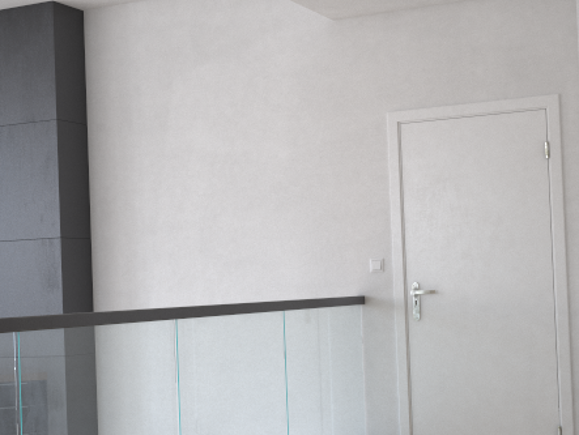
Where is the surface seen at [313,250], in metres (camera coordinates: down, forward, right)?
(0.19, 6.76, 0.14)

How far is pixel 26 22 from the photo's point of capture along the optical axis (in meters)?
7.34

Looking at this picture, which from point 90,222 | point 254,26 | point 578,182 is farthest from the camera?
point 90,222

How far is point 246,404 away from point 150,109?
2.59m

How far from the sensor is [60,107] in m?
7.26

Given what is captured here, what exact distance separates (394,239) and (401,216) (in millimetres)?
140

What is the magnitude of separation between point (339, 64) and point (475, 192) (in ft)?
3.65

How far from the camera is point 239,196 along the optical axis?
6989 millimetres

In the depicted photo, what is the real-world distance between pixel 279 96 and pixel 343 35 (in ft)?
1.72

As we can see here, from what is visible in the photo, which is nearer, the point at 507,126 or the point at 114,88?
the point at 507,126

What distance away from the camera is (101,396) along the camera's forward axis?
14.1 feet

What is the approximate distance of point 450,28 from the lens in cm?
645

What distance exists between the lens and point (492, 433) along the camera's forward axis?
625 centimetres

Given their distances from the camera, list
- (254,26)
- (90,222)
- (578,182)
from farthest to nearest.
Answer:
(90,222)
(254,26)
(578,182)

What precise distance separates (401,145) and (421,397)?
142 cm

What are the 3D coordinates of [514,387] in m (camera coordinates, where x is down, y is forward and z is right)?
(0.91, 6.20, 1.21)

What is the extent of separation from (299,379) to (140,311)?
1.52 m

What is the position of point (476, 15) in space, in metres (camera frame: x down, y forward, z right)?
(-1.11, 6.38, 1.02)

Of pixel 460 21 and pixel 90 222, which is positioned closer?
pixel 460 21

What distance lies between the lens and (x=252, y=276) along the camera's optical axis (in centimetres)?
693

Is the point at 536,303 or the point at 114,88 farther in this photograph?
the point at 114,88

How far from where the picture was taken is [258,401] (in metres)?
5.41

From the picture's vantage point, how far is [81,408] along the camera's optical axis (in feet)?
13.7
